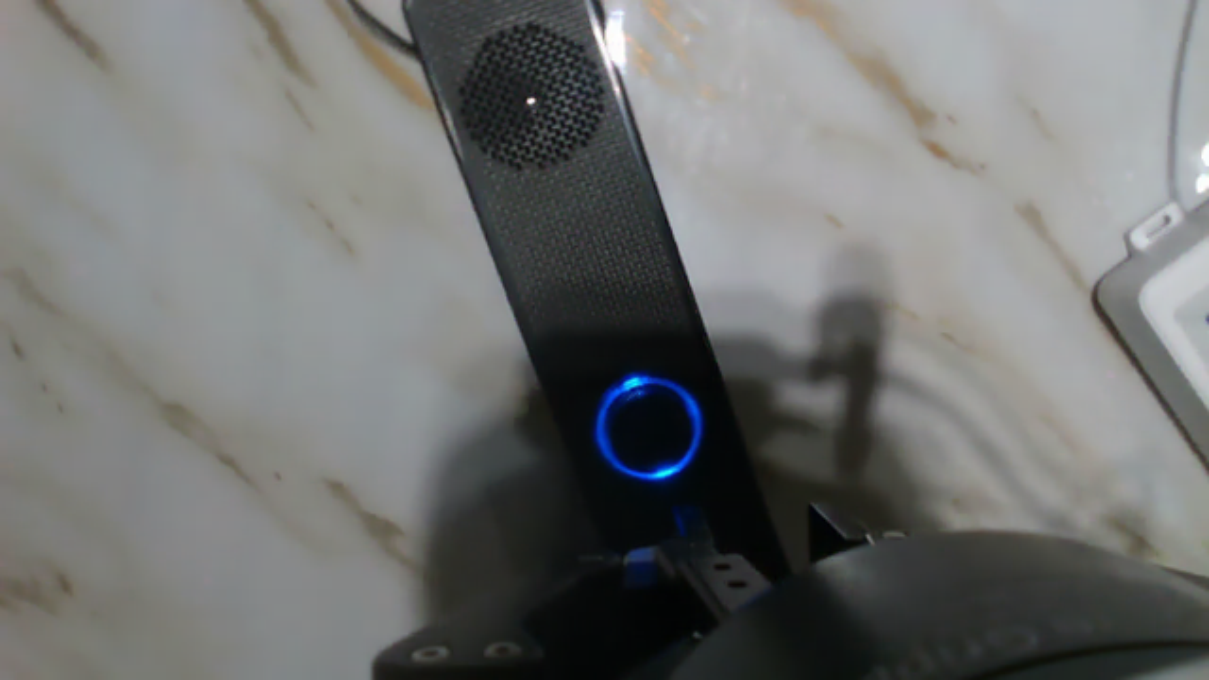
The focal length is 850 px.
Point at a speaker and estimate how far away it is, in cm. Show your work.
Location: (518, 67)
Edges: (516, 315), (679, 259)
Span in the image = sqrt((679 - 516)**2 + (315 - 259)**2) = 172 px
Real span ~ 5.7 cm
Distance from the camera = focal length * real span / span in the image = 850 * 5.7 / 172 = 28.2 cm
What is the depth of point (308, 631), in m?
0.35
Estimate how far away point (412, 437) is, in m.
0.34
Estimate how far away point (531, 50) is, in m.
0.27
